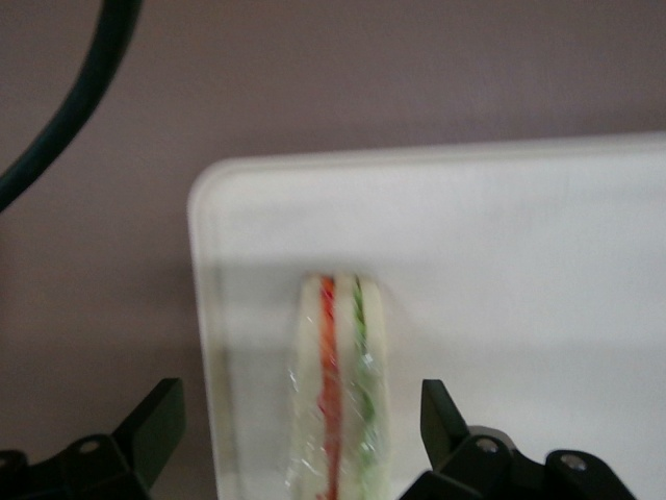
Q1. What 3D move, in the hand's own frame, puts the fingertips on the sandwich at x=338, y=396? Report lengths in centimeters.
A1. 1.4 right, 3.9 down and 6.1 forward

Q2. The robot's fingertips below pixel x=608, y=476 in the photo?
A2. no

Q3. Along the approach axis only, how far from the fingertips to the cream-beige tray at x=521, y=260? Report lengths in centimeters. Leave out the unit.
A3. 8.9

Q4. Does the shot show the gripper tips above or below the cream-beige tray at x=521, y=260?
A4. below

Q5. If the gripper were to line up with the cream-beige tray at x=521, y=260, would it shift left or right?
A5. right

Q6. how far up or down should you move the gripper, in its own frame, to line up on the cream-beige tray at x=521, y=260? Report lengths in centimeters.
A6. 3.5 up

